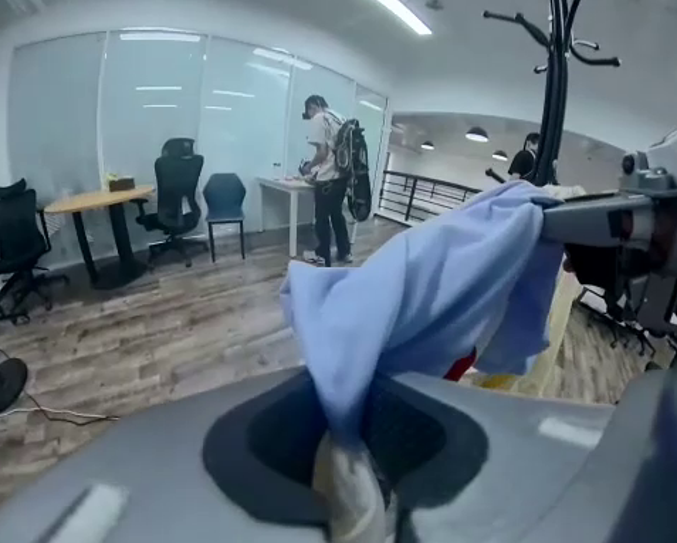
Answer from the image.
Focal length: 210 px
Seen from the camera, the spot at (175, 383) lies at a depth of 84 centimeters.
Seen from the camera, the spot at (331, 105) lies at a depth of 259 centimeters.
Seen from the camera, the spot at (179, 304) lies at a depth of 132 centimeters.
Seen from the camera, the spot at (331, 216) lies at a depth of 201 centimeters.
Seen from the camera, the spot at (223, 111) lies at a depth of 182 centimeters.
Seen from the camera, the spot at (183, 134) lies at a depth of 168 centimeters.
